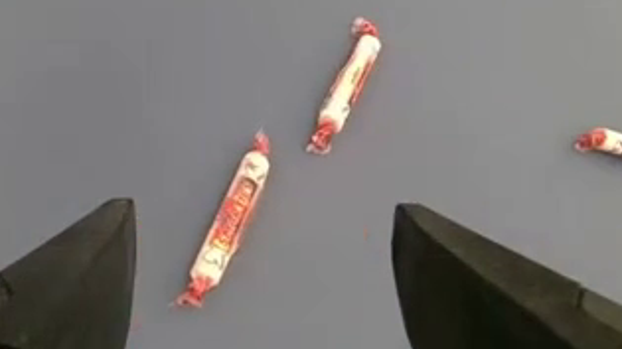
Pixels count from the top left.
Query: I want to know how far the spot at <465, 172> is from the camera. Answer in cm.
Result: 34.9 centimetres
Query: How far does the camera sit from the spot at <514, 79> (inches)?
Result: 15.5 inches
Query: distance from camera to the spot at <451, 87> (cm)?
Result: 36.9 centimetres
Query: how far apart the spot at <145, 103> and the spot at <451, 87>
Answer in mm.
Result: 174 millimetres
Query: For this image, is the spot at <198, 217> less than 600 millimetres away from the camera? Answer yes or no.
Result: yes
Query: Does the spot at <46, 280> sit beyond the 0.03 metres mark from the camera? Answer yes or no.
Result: yes
